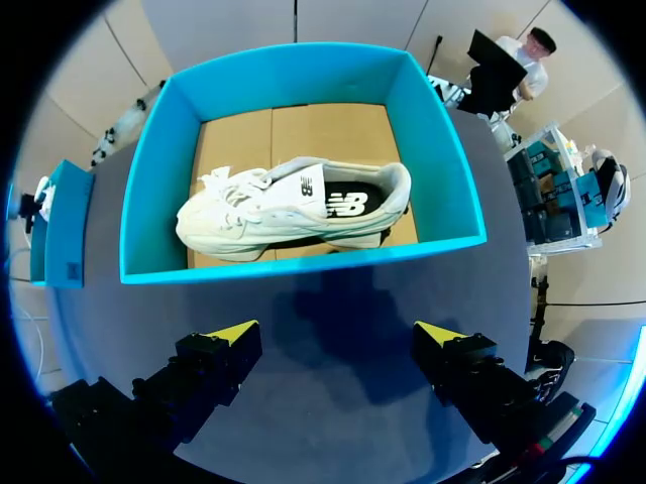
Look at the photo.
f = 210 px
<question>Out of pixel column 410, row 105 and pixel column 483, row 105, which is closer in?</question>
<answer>Pixel column 410, row 105.</answer>
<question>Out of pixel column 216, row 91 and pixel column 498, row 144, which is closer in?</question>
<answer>Pixel column 216, row 91.</answer>
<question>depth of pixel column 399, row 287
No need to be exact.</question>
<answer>300 millimetres.</answer>
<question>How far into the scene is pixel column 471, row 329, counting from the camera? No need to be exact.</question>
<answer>305 millimetres.</answer>
